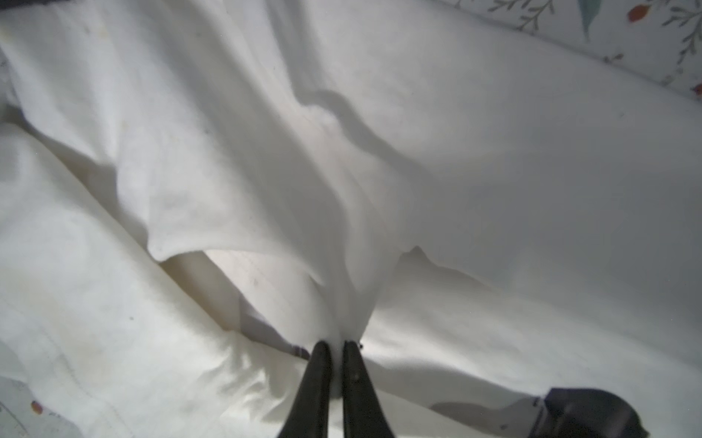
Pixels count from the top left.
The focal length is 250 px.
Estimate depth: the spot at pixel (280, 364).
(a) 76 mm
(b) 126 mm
b
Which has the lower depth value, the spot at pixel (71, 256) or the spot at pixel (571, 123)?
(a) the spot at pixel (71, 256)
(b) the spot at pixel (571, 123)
a
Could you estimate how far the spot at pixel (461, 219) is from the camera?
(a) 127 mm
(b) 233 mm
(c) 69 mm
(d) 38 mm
a
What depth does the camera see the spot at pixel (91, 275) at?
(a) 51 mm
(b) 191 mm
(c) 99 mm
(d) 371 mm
c
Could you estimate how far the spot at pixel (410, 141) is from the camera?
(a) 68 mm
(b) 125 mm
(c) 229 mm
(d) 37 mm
b
